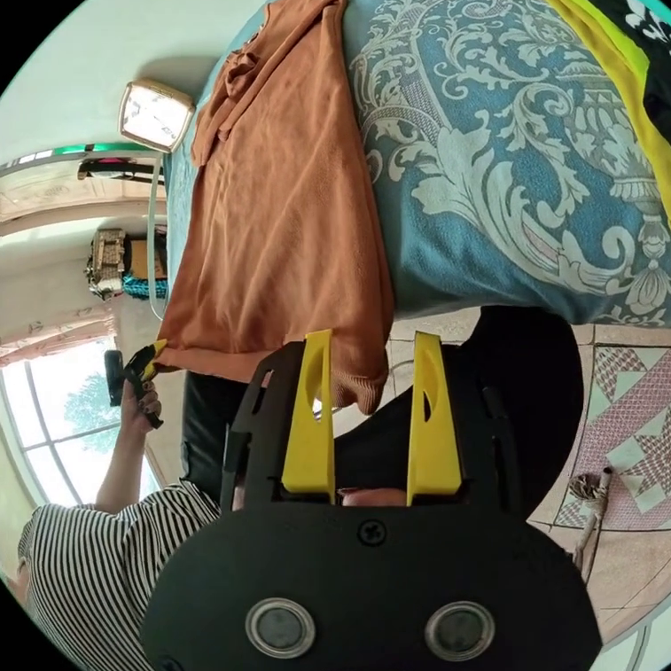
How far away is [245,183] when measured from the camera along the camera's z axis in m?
0.34

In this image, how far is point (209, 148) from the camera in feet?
1.51

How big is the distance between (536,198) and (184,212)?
1.00 m

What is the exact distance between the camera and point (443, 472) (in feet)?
0.19

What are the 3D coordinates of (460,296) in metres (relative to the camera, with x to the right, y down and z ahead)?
(0.091, -0.029, 0.166)

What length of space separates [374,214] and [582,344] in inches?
25.21

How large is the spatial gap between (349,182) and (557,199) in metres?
0.14

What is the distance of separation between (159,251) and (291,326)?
2.73 m

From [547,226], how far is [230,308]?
399 mm

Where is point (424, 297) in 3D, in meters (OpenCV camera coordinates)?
(0.069, -0.030, 0.185)

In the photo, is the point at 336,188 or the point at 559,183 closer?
the point at 559,183

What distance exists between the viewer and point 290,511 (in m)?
0.05

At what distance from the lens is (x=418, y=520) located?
4.4 centimetres

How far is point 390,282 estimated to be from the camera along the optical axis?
0.19m

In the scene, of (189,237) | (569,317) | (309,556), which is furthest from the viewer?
(189,237)

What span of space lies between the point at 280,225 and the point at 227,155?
369mm

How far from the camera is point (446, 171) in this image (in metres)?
0.13

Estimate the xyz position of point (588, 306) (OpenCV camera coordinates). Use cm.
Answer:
(15.9, -2.0, 10.5)

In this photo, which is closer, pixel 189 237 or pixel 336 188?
pixel 336 188

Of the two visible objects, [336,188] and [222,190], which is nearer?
[336,188]

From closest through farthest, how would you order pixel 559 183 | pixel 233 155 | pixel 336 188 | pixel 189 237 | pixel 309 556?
pixel 309 556 < pixel 559 183 < pixel 336 188 < pixel 233 155 < pixel 189 237

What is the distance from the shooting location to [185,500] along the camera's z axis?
12.35 inches

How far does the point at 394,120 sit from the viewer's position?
15.4 centimetres
